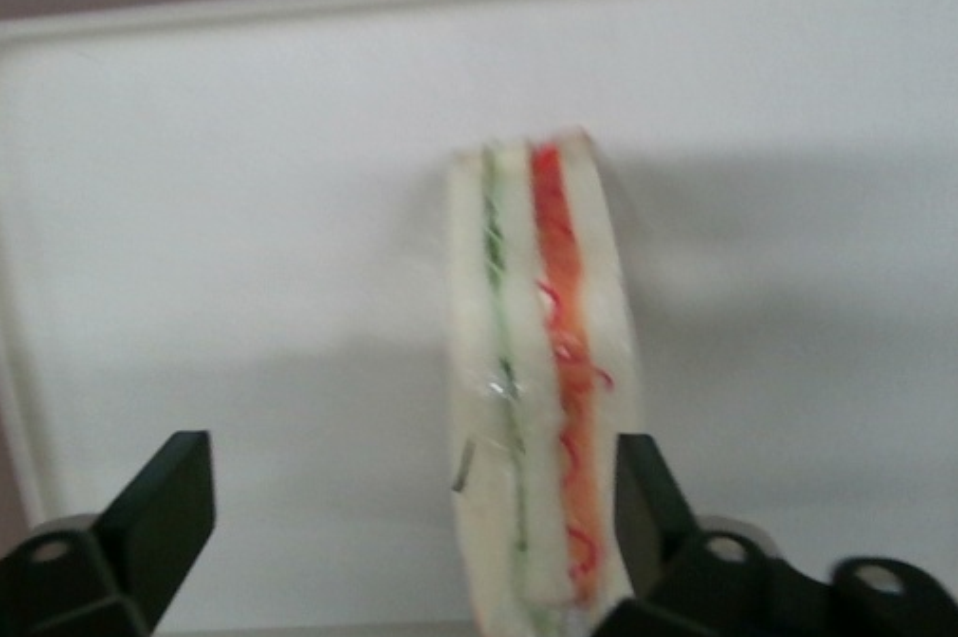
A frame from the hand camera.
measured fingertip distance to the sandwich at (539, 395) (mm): 47
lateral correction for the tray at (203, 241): left
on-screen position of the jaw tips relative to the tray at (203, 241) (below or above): below
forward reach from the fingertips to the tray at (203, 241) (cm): 11
